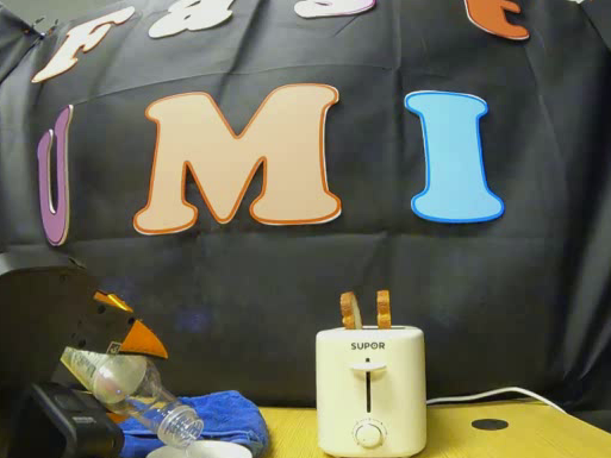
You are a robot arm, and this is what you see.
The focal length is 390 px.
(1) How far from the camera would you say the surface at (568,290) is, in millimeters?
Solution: 551 mm
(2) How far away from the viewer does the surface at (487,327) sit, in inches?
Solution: 22 in
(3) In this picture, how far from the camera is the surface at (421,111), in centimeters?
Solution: 69 cm
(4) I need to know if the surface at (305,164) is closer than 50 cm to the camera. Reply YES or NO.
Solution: NO
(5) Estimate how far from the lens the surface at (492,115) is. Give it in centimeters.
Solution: 67 cm
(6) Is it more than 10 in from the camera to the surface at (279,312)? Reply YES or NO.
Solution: YES
